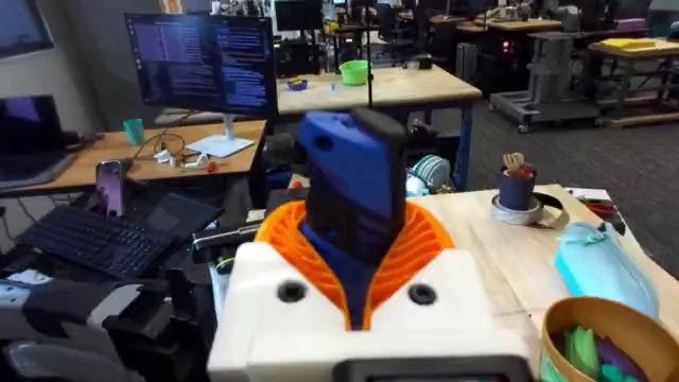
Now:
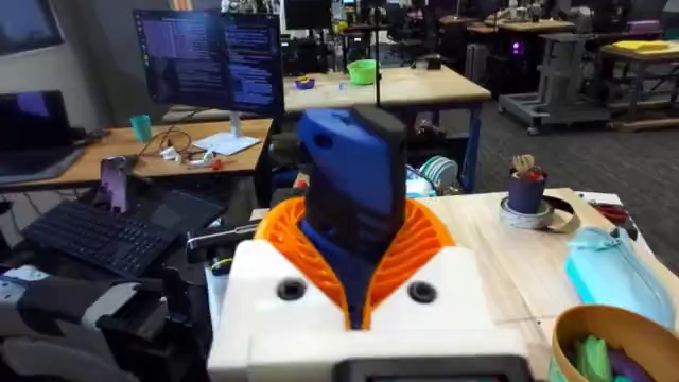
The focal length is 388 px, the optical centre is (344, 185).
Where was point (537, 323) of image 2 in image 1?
[528, 315]
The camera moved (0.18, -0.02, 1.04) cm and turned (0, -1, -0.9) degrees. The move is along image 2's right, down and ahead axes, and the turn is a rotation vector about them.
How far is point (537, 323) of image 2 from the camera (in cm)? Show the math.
Same point in image 1: (528, 315)
Lens distortion: small
Corrected for the turn = (528, 315) rotated by (0, 1, 0.9) degrees = (534, 319)
Parallax in y = 319 - 323 = -4 px, too small to triangulate
Depth ≈ 51.1 cm
